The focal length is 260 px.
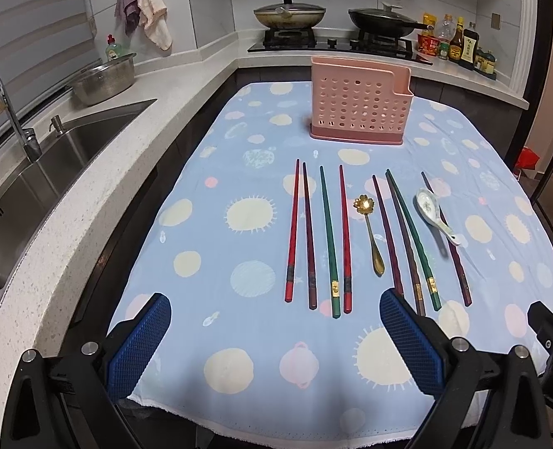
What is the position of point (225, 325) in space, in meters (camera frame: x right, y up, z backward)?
(-0.049, -0.099, -0.233)

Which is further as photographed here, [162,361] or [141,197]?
[141,197]

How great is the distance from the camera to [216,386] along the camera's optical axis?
0.627 ft

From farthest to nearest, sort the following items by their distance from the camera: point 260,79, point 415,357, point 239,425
point 260,79 → point 239,425 → point 415,357

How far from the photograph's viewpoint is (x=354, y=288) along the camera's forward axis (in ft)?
0.83

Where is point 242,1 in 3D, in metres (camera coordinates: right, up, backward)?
(-0.182, 1.197, -0.978)

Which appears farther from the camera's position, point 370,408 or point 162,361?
point 162,361

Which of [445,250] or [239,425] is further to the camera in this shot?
[445,250]

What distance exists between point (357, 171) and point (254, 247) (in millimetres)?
203

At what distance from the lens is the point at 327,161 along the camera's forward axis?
39.8 centimetres

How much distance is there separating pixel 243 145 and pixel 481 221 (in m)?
0.42

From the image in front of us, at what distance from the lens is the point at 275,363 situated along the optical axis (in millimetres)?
206

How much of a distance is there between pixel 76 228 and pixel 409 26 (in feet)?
3.81

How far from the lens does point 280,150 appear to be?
0.42 m

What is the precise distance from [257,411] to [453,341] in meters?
0.18

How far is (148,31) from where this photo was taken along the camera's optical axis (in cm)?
64.0

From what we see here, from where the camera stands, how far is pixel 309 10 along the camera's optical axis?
0.76m

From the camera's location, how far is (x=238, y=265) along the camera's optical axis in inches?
11.05

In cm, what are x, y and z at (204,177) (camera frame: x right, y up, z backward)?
(-11.2, 7.3, -38.2)

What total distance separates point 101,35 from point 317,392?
125.6 cm

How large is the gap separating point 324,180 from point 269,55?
0.66m

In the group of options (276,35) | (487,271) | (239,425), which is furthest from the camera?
(276,35)

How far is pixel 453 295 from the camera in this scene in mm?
232
